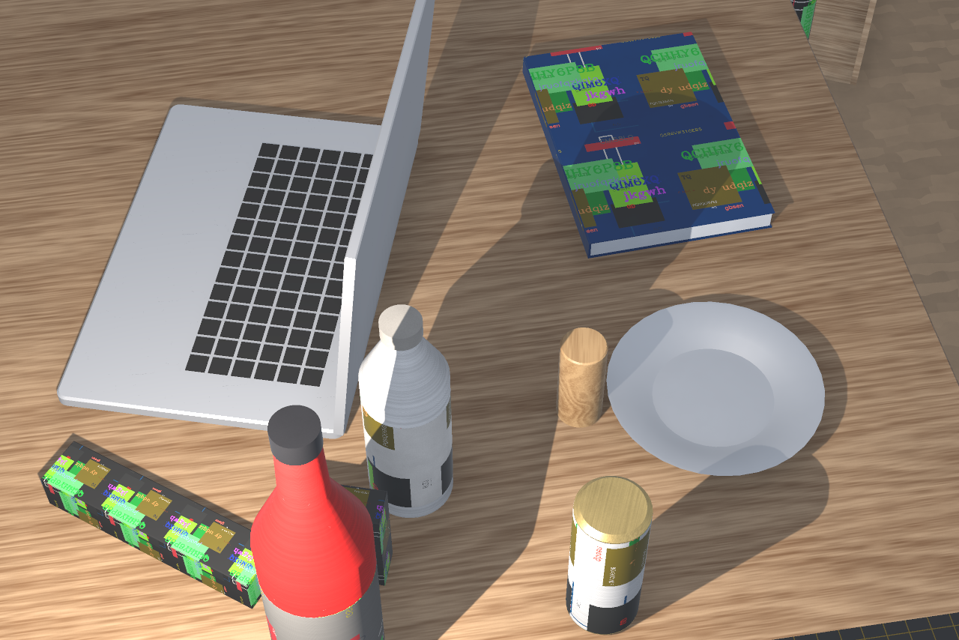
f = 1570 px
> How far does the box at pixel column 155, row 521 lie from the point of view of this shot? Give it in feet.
3.8
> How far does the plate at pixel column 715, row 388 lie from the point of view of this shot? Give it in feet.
4.2
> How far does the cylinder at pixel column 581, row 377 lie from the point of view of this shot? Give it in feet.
3.9
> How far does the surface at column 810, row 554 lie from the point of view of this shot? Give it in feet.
3.8
